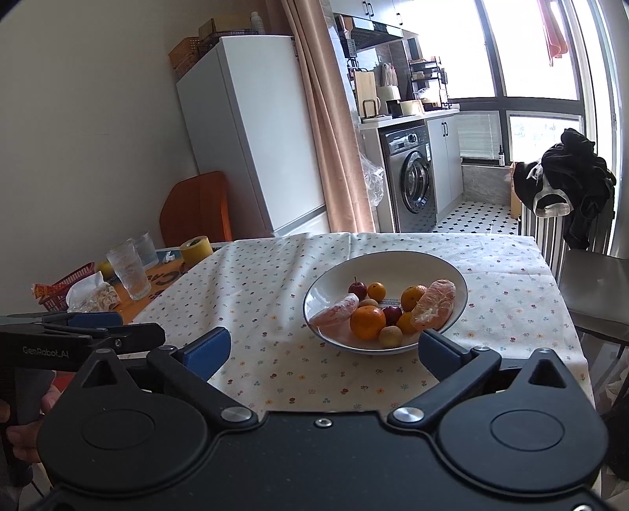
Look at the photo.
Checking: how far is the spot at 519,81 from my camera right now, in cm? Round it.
176 centimeters
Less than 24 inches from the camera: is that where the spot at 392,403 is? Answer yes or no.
yes
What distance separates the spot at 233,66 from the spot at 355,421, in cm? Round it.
123 centimeters
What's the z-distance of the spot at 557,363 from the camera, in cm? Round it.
6 centimeters
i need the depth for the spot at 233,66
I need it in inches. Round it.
37 inches
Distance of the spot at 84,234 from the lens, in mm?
1058 millimeters
